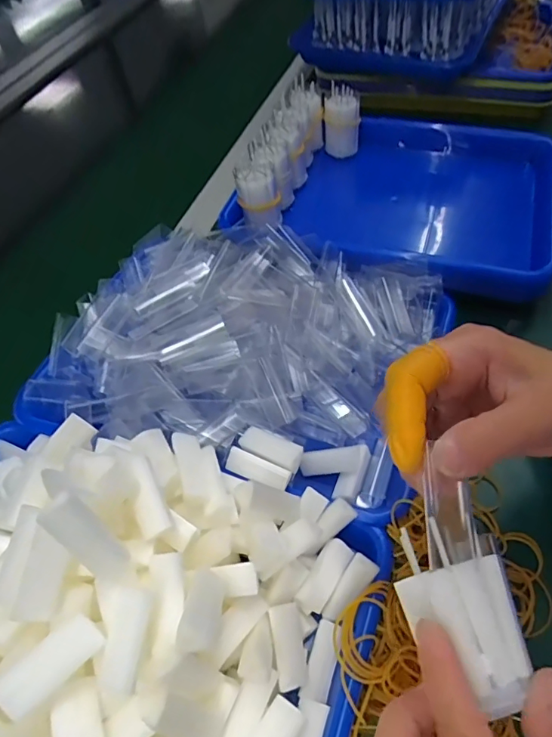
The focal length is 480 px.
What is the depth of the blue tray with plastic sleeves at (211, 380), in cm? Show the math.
Opposite edges: (24, 388), (388, 490)
Real span ≈ 32.3 cm
Span in the image = sqrt((388 - 24)^2 + (490 - 388)^2) = 378 px
Depth = focal length * real span / span in the image = 480 * 32.3 / 378 = 41.0 cm
